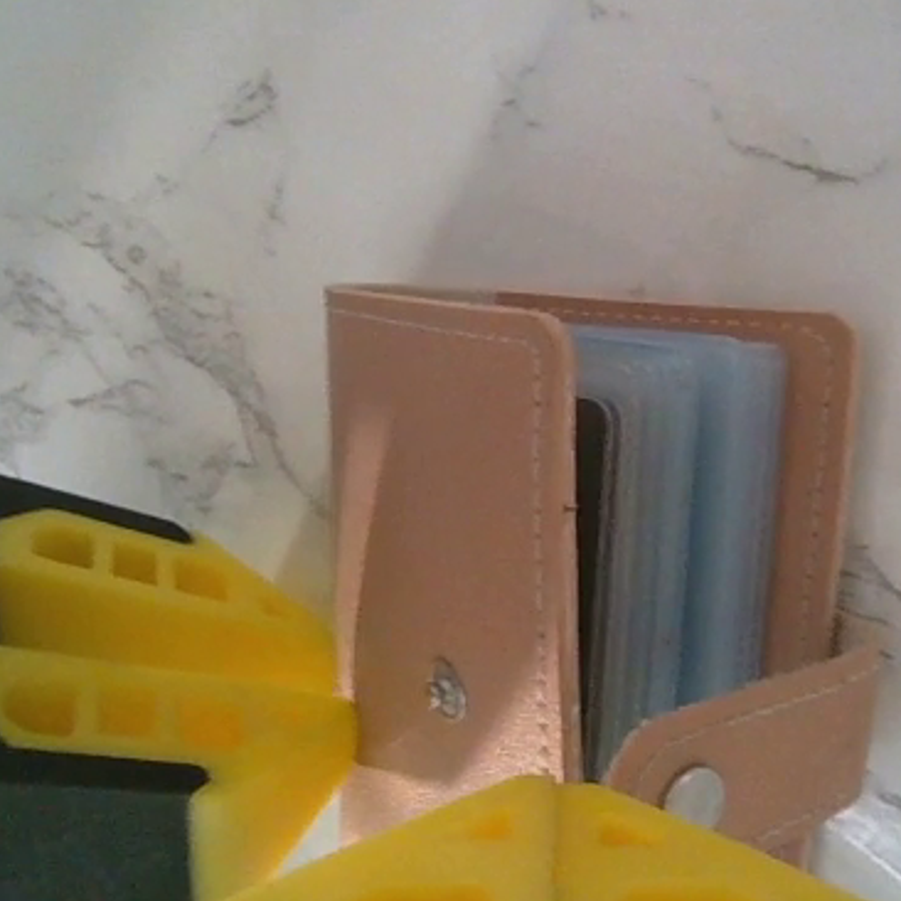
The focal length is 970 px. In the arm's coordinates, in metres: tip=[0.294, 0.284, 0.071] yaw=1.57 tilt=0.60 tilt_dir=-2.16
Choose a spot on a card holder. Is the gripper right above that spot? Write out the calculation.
Card holder: pixel (454, 382)
Going straight down, the gripper lands at: (704, 706)
Gap right in the image ≈ -0.022 m
Gap up in the image ≈ 0.042 m
Image right, in the arm's axes = (cos(yaw), sin(yaw)) = (cos(1.57), sin(1.57)) = (0.001, 1.000)
Image up, in the arm's axes = (-sin(yaw), cos(yaw)) = (-1.000, 0.001)
Move = gap right × image right + gap up × image up = -0.022 × (0.001, 1.000) + 0.042 × (-1.000, 0.001) = (-0.042, -0.022) m
New position = tip + move = (0.294, 0.284) + (-0.042, -0.022) = (0.252, 0.262) m
Length of the move = √((-0.042)² + (-0.022)²) = 0.047 m
Lined up (within 0.02 m)? 0.047 ≥ 0.02, so no
